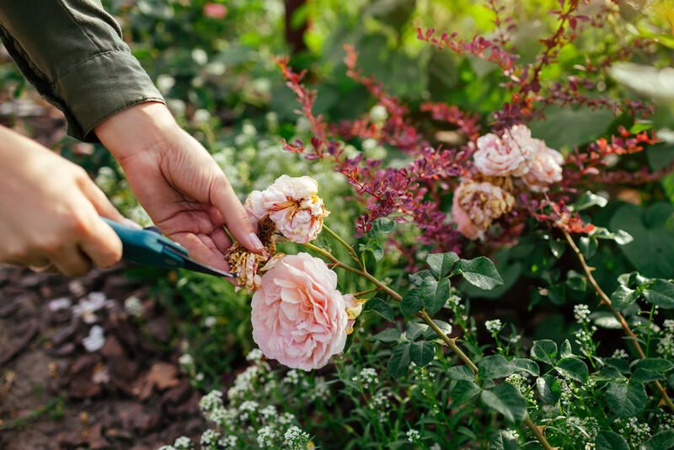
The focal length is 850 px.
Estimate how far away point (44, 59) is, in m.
0.74
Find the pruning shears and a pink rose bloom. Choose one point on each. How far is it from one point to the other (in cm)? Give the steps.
Pruning shears: at (157, 249), depth ≈ 60.2 cm
Pink rose bloom: at (300, 313), depth ≈ 62.1 cm
Difference across the image ≈ 11.1 cm
Depth difference = 62.1 − 60.2 = 1.9 cm
Straight-line distance = √(difference across the image² + depth difference²) = √(11.1² + 1.9²) = 11.3 cm
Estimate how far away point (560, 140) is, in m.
0.88
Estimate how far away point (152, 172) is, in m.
0.72
